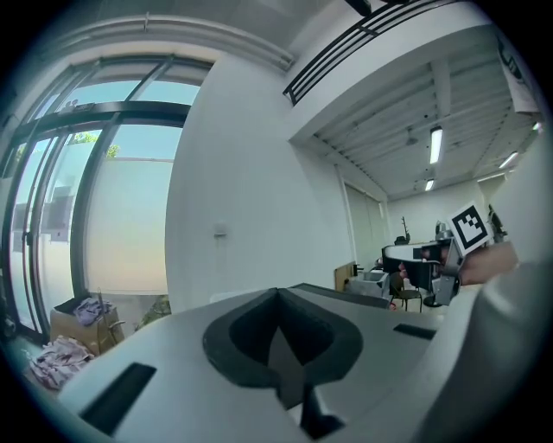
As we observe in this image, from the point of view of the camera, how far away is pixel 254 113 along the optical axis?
4.101 feet

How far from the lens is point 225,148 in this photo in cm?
100.3

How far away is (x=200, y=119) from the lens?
89.3 cm

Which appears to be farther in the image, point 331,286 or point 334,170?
point 334,170

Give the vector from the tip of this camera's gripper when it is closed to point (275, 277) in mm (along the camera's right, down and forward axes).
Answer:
(-9, 412, 987)

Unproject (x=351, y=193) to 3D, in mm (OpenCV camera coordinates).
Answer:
(1620, -663, 2512)

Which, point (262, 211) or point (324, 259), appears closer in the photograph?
point (262, 211)

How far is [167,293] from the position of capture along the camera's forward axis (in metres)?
0.832

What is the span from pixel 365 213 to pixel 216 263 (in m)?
3.378

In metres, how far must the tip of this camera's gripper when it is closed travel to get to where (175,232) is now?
0.896

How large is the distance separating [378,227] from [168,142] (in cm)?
493.2

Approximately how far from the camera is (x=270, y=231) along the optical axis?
3.744ft

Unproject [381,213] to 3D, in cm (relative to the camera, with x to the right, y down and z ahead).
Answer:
(370.9, -38.9, 380.8)

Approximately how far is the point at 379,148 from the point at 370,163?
1.697 feet

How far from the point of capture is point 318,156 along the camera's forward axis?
1.826 m

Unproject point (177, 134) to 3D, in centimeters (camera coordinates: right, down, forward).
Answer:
(-106.6, -98.2, 105.3)

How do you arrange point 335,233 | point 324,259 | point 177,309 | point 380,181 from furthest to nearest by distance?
point 380,181, point 335,233, point 324,259, point 177,309

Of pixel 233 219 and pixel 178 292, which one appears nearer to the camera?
pixel 178 292

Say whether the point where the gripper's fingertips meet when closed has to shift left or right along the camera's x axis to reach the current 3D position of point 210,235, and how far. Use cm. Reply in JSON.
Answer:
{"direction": "left", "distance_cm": 46.4}

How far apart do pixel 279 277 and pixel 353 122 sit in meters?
2.194

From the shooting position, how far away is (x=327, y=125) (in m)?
1.520

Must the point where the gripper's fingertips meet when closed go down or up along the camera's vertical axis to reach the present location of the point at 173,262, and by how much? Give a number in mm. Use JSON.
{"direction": "down", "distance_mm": 190}

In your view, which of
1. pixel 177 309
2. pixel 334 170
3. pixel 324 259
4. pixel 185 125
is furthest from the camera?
pixel 334 170

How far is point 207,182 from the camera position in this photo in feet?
2.931

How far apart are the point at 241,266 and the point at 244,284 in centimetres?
14.6

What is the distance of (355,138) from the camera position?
1.682m

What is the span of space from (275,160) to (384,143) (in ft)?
6.681
